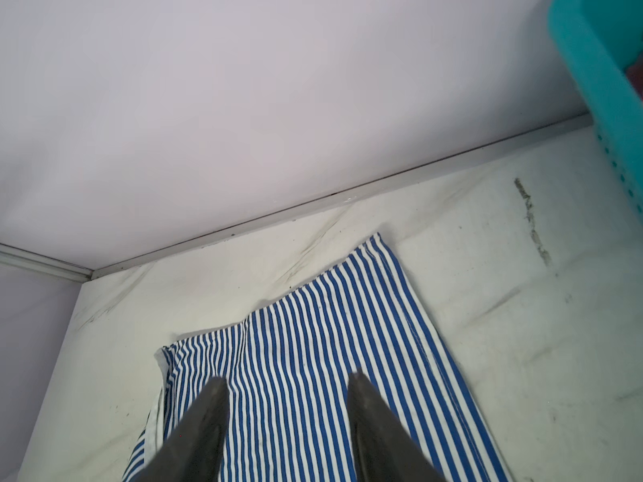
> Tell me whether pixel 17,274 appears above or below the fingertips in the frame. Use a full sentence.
Pixel 17,274 appears above the fingertips in the frame.
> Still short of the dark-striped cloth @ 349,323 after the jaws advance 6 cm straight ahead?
Yes
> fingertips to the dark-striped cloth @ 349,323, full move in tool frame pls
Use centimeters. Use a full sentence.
The hand-frame displacement from the fingertips to the dark-striped cloth @ 349,323 is 6.1 cm right, 9.8 cm down and 13.5 cm forward.
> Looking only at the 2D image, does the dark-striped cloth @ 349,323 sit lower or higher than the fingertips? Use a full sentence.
In the 2D image, the dark-striped cloth @ 349,323 appears higher than the fingertips.
